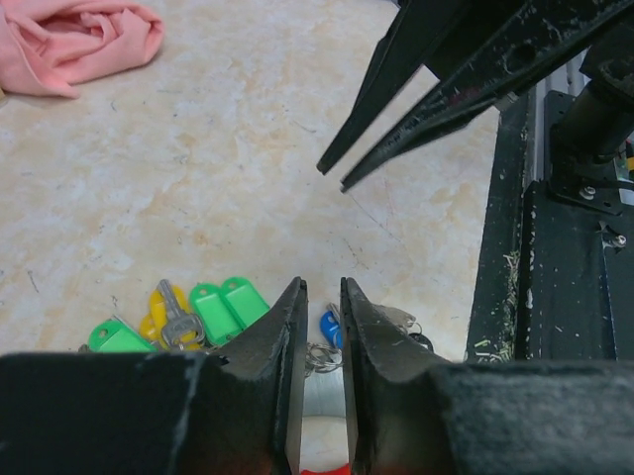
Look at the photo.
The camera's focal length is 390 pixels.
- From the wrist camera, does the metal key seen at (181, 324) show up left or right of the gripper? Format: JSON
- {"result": "left"}
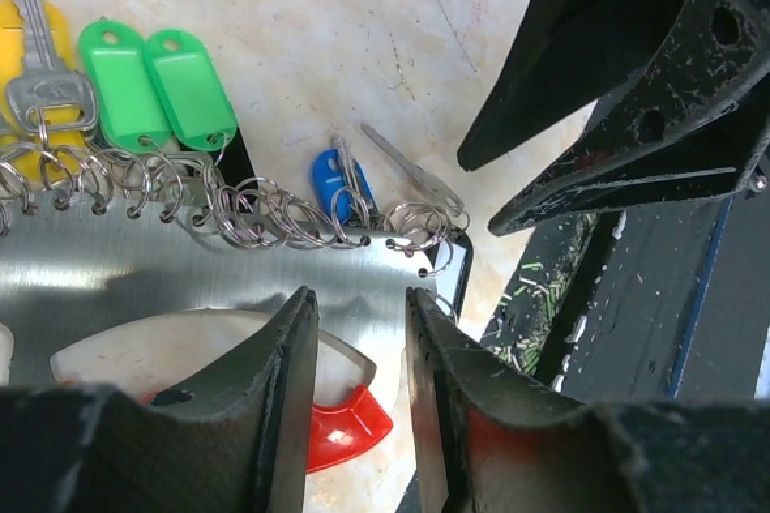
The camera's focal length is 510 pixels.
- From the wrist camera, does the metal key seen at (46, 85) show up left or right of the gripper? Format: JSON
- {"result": "left"}
